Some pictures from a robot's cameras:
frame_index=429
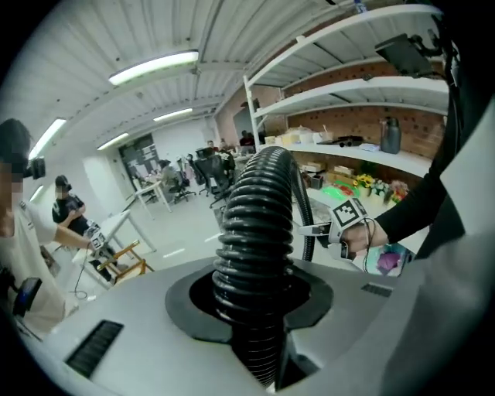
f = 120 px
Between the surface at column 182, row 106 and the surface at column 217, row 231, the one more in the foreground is the surface at column 217, row 231.
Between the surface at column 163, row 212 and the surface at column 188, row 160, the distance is 149 cm.
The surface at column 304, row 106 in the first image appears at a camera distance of 102 cm.
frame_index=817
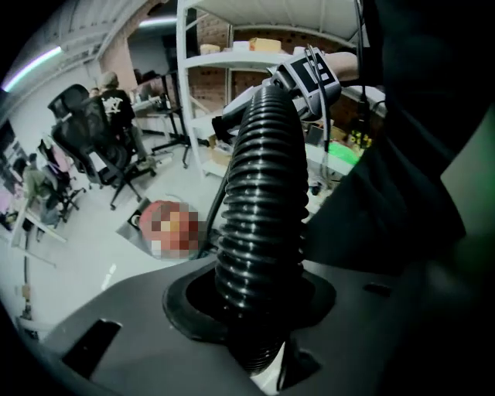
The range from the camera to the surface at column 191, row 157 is 146 cm.
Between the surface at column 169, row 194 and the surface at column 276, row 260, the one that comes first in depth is the surface at column 276, row 260.
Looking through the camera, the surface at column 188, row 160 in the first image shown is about 265 cm away.
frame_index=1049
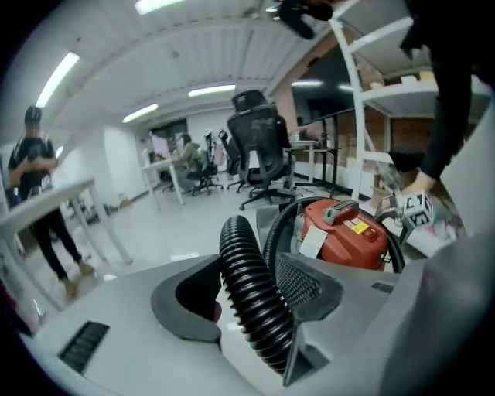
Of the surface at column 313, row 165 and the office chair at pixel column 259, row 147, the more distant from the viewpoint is the surface at column 313, row 165.
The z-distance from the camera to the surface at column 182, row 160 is 187 cm.
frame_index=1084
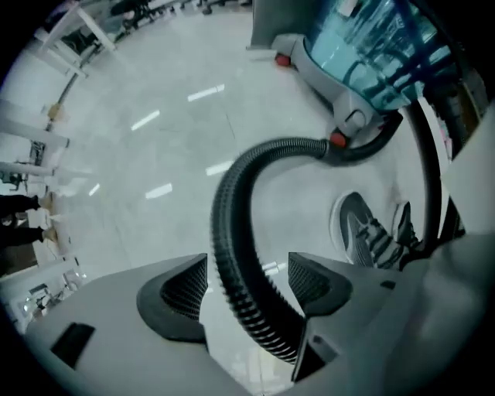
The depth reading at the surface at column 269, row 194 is 25 cm.
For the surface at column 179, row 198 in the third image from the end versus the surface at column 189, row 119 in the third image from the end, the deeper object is the surface at column 179, row 198 in the third image from the end.
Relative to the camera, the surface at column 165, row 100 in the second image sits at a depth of 90 cm.
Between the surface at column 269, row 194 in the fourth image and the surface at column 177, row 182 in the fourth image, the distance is 21 cm.
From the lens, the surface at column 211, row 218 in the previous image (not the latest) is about 135 cm away.
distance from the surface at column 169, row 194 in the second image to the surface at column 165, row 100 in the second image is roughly 104 cm
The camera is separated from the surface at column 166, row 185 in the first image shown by 268 cm.
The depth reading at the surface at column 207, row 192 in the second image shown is 115 cm.
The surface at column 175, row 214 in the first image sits 243 cm from the camera.
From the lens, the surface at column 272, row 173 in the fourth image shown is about 25 cm away.
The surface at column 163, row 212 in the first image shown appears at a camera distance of 264 cm.
